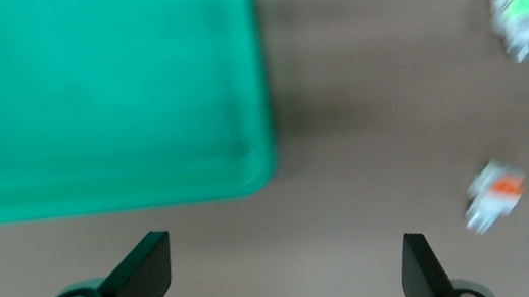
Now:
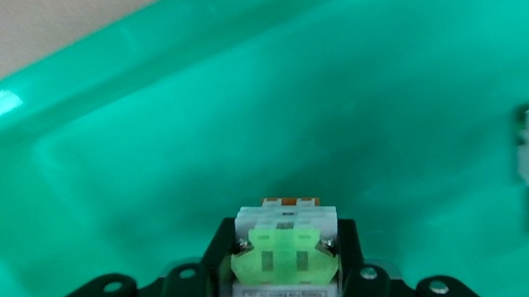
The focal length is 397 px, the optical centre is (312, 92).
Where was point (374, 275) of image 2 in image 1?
on the gripper
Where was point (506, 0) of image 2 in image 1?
out of view
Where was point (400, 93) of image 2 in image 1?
[63, 4]
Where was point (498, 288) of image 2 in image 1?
[109, 122]
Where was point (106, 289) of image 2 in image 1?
on the gripper
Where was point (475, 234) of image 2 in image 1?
[97, 88]
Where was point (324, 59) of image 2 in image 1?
out of view
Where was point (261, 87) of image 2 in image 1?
out of view
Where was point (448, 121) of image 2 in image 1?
[86, 25]
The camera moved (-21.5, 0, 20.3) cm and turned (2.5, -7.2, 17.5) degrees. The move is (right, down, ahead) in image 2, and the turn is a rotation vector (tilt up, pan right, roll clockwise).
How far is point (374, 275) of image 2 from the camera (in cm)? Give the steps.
In image 1: it moves with the camera, so can't triangulate
Depth: about 11.6 cm
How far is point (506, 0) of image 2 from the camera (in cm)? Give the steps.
In image 1: out of view, so can't triangulate
Depth: about 14.9 cm
